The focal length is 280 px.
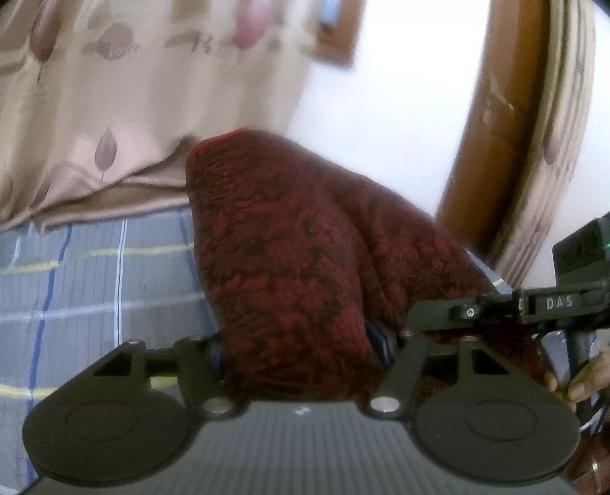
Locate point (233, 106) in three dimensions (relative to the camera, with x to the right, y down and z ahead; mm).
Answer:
(-148, -300, 514)

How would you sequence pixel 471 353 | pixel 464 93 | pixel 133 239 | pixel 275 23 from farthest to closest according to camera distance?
pixel 464 93 → pixel 275 23 → pixel 133 239 → pixel 471 353

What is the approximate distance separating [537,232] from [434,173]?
599mm

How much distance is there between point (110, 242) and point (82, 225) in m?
0.090

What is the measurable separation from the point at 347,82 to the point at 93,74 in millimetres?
565

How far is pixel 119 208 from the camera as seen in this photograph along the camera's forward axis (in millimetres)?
409

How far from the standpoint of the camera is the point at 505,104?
0.676 meters

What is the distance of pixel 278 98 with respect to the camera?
0.511m

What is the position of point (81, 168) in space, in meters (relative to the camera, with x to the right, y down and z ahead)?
(-0.435, -0.165, 0.406)

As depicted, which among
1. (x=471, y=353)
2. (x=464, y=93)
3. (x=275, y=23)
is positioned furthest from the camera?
(x=464, y=93)

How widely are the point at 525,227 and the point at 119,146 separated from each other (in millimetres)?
1303

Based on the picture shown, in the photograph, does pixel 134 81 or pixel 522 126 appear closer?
pixel 134 81

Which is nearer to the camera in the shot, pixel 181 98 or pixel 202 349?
pixel 202 349

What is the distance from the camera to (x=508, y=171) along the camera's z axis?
833 mm

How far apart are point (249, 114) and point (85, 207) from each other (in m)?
0.370

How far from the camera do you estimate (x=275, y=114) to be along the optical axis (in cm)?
52.6

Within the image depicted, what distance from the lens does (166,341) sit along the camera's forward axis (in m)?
0.239

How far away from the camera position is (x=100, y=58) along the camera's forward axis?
0.336 m

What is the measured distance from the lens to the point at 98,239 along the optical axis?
33.8 cm

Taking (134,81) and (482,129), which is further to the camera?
(482,129)

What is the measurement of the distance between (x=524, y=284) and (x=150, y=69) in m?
1.527

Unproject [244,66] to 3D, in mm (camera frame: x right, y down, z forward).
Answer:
(-127, -385, 484)

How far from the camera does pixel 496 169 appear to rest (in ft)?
2.684
